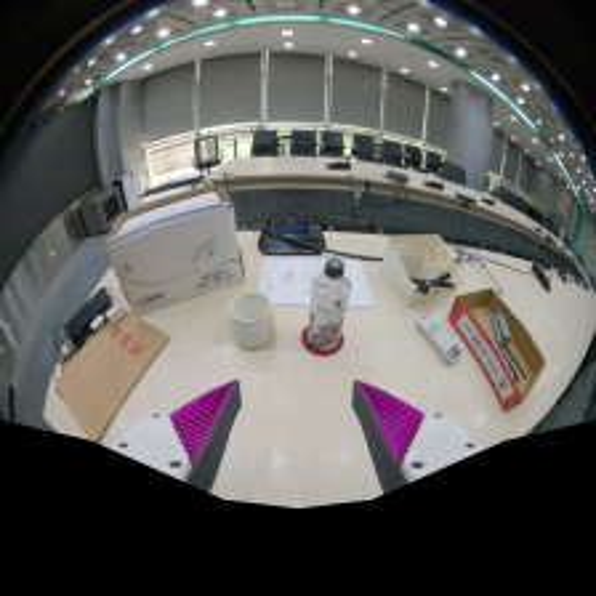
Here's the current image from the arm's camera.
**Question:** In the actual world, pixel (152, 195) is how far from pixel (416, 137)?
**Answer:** Estimated: 6.36 m.

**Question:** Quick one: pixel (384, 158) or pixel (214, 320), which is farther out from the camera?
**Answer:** That's pixel (384, 158).

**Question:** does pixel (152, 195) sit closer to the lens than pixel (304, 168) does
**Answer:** No

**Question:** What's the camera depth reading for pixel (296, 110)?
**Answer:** It's 3.68 m away.

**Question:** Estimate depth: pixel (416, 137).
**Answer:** That's 4.22 m.

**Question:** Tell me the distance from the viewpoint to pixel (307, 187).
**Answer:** Depth: 1.66 m.

